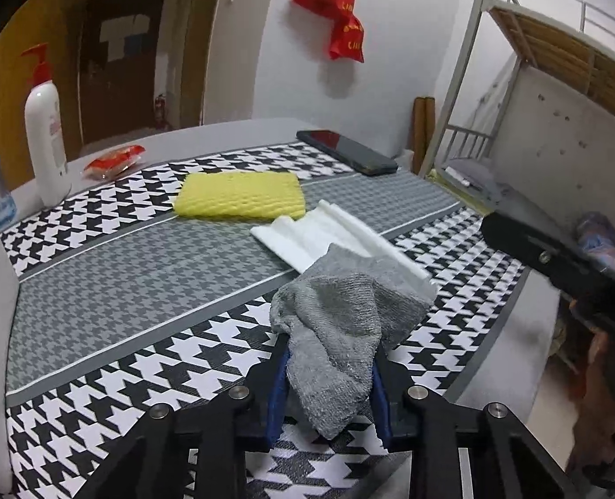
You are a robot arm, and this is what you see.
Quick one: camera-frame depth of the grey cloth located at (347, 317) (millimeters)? 104 mm from the camera.
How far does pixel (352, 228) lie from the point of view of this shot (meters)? 0.205 m.
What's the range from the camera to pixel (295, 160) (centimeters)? It's about 34.6 cm away.
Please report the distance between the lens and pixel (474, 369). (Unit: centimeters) 13.8 cm, roughly.
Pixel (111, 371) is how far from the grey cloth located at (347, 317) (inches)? Just about 5.0 in.
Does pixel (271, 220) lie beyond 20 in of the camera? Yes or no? No.
